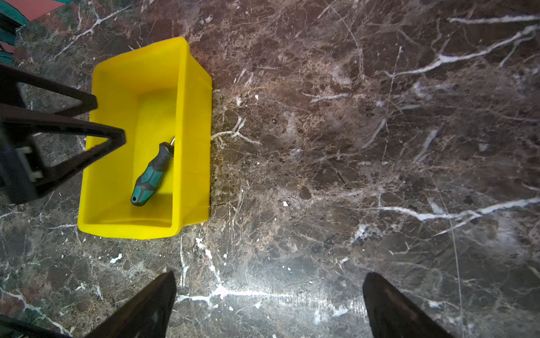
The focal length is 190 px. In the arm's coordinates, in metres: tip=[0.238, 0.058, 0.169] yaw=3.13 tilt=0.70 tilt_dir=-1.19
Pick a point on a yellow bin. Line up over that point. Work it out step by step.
Yellow bin: pixel (150, 85)
Going straight down, the gripper lands at: (305, 235)
Error right in the picture ≈ -0.246 m
Error up in the picture ≈ 0.219 m
Picture right, in the arm's axes = (cos(yaw), sin(yaw)) = (cos(3.13), sin(3.13)) = (-1.000, 0.012)
Picture up, in the arm's axes = (-sin(yaw), cos(yaw)) = (-0.012, -1.000)
Move = error right * picture right + error up * picture up = -0.246 * (-1.000, 0.012) + 0.219 * (-0.012, -1.000) = (0.243, -0.222) m
New position = tip + move = (0.238, 0.058) + (0.243, -0.222) = (0.481, -0.164) m
Distance to move = sqrt(0.243^2 + (-0.222)^2) = 0.329 m
Lined up to begin with (within 0.02 m)? 0.329 >= 0.02, so no
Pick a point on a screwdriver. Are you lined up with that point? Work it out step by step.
Screwdriver: pixel (149, 181)
Going straight down, the gripper lands at: (305, 235)
Error right in the picture ≈ -0.229 m
Error up in the picture ≈ 0.068 m
Picture right, in the arm's axes = (cos(yaw), sin(yaw)) = (cos(3.13), sin(3.13)) = (-1.000, 0.012)
Picture up, in the arm's axes = (-sin(yaw), cos(yaw)) = (-0.012, -1.000)
Move = error right * picture right + error up * picture up = -0.229 * (-1.000, 0.012) + 0.068 * (-0.012, -1.000) = (0.228, -0.071) m
New position = tip + move = (0.238, 0.058) + (0.228, -0.071) = (0.466, -0.013) m
Distance to move = sqrt(0.228^2 + (-0.071)^2) = 0.239 m
Lined up (within 0.02 m)? 0.239 >= 0.02, so no
